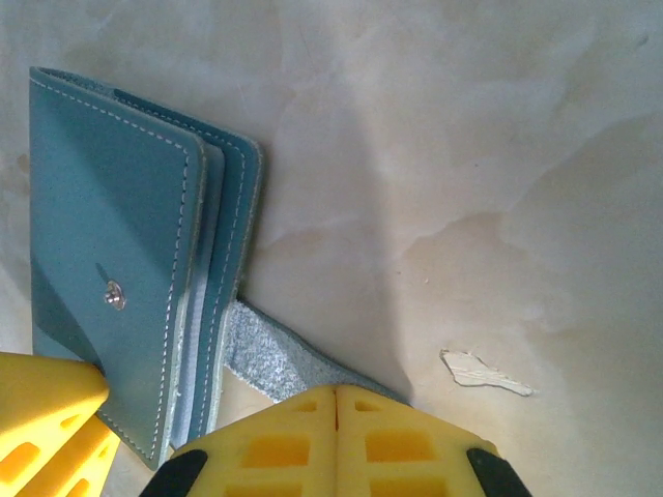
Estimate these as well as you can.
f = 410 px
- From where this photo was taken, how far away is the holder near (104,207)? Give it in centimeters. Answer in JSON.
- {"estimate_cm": 10.7}
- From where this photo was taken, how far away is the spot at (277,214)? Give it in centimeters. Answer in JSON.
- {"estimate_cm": 9.6}
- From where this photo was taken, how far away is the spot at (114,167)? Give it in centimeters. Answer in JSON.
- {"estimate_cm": 10.0}
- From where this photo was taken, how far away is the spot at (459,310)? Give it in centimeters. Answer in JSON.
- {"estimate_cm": 7.8}
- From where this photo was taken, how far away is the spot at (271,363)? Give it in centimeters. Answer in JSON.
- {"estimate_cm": 10.5}
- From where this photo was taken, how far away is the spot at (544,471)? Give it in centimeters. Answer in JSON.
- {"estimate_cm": 7.5}
